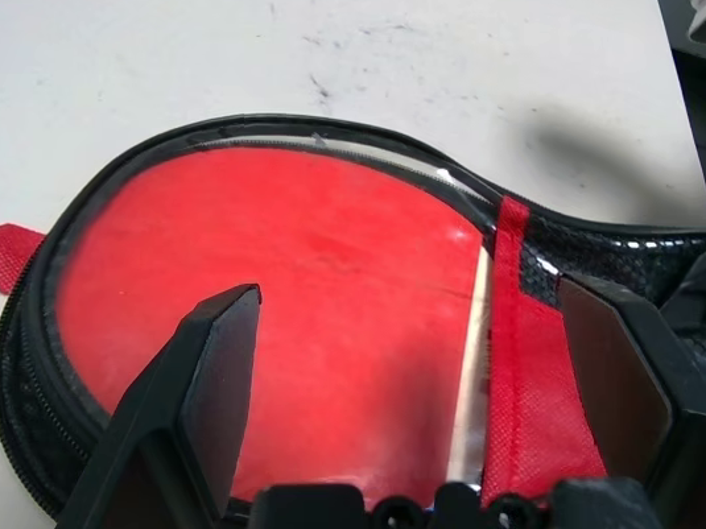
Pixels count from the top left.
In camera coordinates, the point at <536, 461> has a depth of 176 mm.
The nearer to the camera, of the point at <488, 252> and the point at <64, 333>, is the point at <64, 333>.
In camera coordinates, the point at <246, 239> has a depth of 206 mm.
